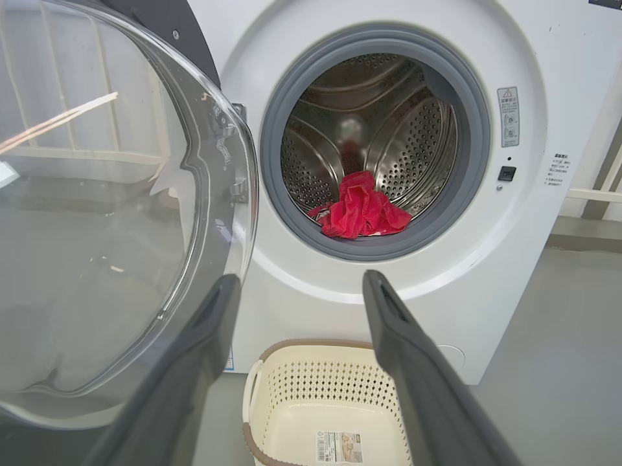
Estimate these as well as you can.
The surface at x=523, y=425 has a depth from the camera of 57.4 cm.
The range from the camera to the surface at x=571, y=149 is 41.9 cm.
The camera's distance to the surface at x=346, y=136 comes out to 74.2 cm.
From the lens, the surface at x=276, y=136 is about 43.0 cm away.
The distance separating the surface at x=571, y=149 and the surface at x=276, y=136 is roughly 40.5 cm.
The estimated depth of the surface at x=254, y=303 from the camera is 53.6 cm.
